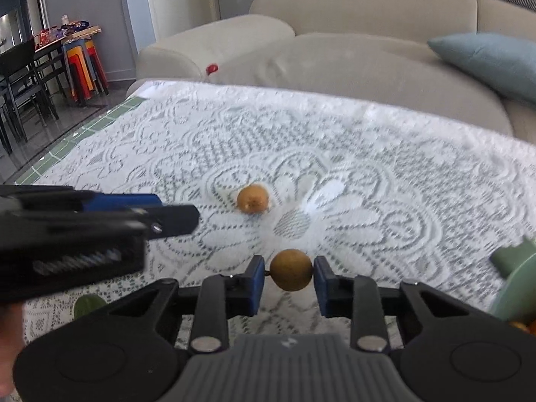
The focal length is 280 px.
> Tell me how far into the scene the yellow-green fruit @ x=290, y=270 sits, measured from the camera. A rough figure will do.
It's roughly 13 cm from the lens.
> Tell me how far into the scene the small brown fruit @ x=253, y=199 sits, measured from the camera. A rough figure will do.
The depth is 24 cm.
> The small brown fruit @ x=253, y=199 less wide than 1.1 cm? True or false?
False
